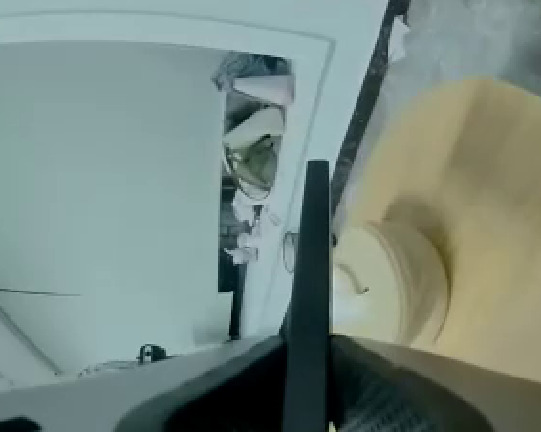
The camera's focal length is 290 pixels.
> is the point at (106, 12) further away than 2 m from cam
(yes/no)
no
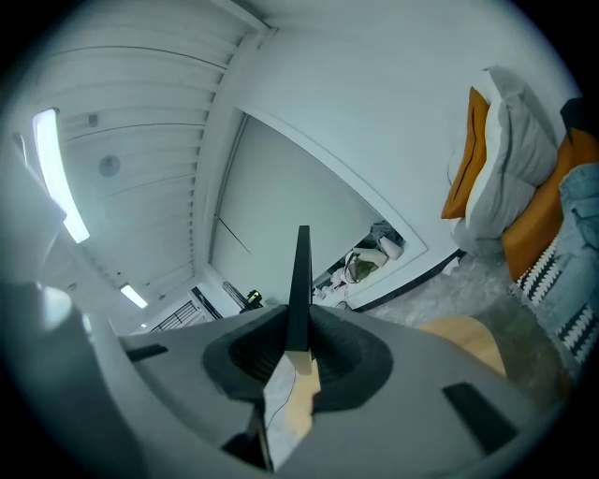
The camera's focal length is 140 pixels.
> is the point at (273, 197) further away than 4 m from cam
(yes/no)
no
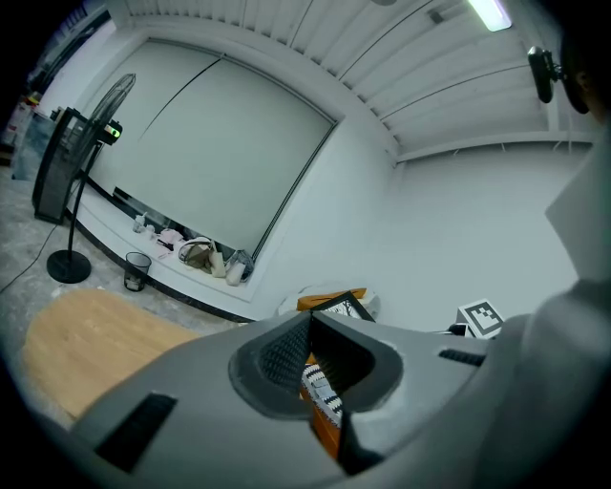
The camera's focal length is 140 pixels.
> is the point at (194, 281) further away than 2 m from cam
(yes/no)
no
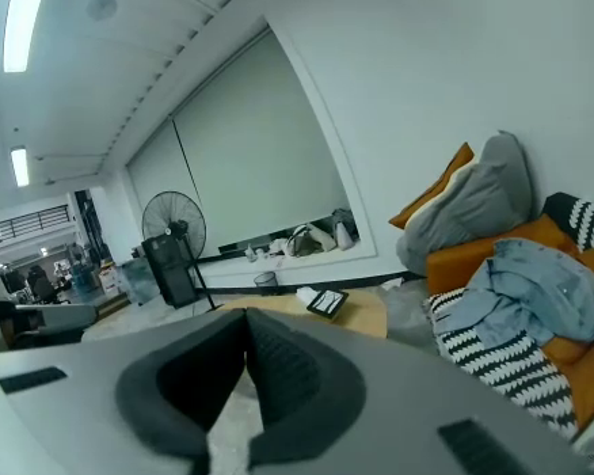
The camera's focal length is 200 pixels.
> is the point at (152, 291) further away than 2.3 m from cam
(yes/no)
yes
